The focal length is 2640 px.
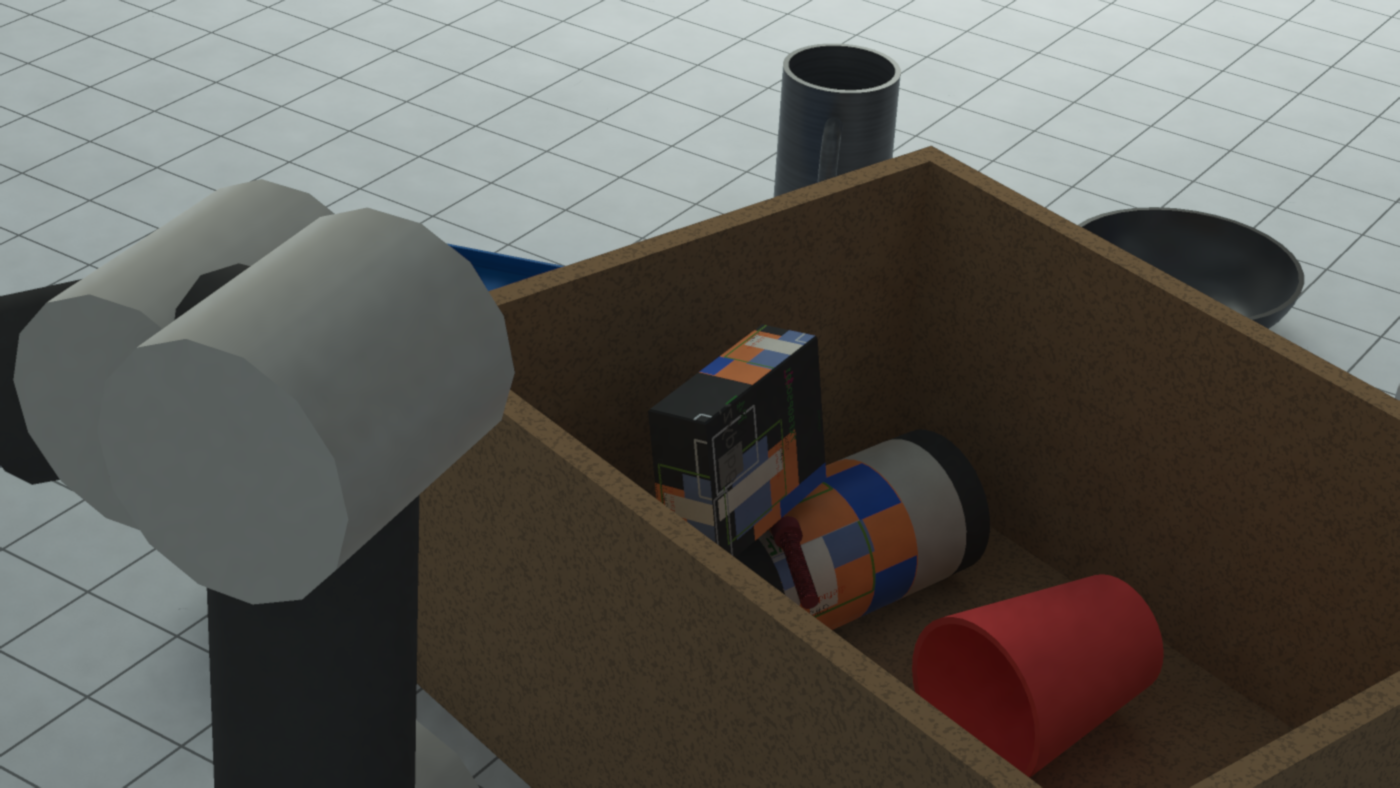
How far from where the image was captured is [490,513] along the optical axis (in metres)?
1.042

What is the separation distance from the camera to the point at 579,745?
1.041 metres

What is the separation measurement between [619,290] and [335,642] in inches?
15.13

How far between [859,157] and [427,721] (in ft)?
1.556

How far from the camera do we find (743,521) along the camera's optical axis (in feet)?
3.584

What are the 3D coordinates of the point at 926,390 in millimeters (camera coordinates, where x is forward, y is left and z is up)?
(1267, -109, 2)

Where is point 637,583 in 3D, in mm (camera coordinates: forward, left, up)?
(970, 23, -70)

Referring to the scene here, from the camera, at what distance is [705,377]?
3.566ft

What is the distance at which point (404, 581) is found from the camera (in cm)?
77.2

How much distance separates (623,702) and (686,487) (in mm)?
108

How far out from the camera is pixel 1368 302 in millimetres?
1475

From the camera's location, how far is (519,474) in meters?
1.015

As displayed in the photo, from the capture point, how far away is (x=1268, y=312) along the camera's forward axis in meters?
1.386

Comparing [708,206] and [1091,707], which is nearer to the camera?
[1091,707]

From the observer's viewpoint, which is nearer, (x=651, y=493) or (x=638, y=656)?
(x=638, y=656)

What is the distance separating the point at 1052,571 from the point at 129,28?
2.578 ft

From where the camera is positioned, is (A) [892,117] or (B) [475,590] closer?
(B) [475,590]
